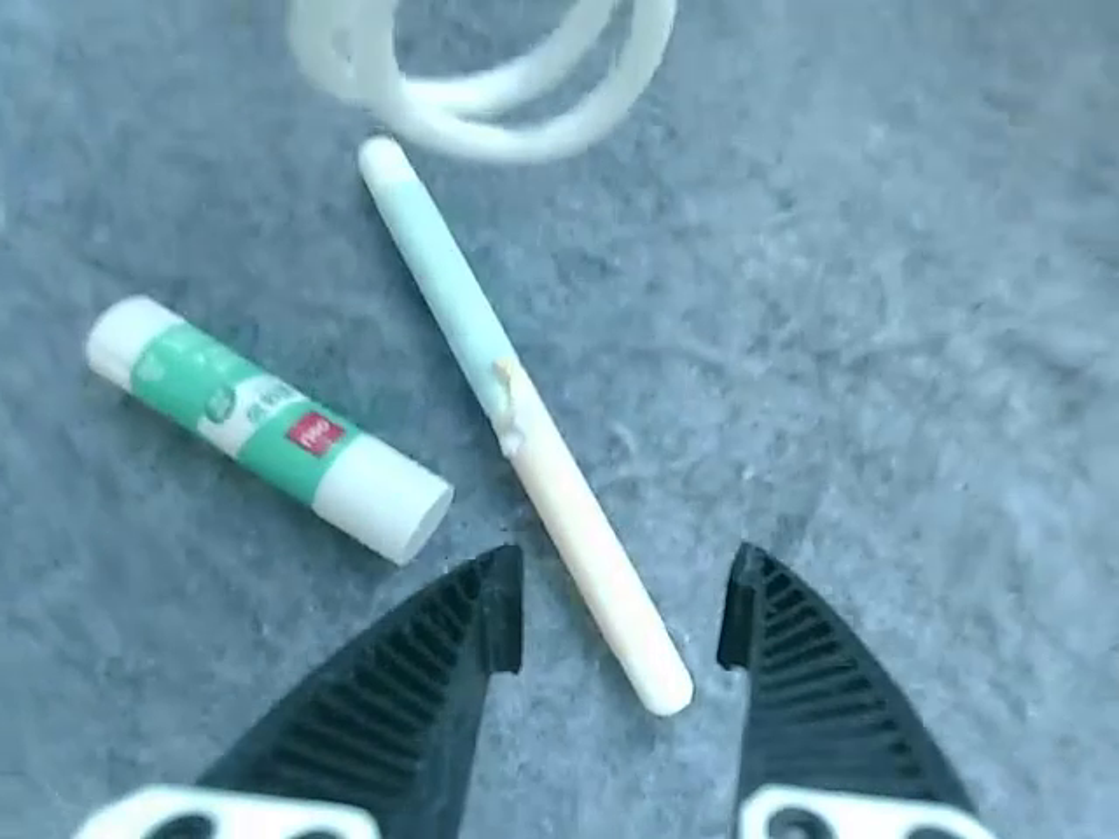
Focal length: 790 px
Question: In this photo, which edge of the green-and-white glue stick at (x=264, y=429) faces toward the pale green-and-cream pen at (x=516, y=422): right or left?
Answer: right

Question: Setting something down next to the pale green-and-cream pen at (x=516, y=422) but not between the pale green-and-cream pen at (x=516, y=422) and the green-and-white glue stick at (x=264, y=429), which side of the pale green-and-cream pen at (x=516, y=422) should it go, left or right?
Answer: right

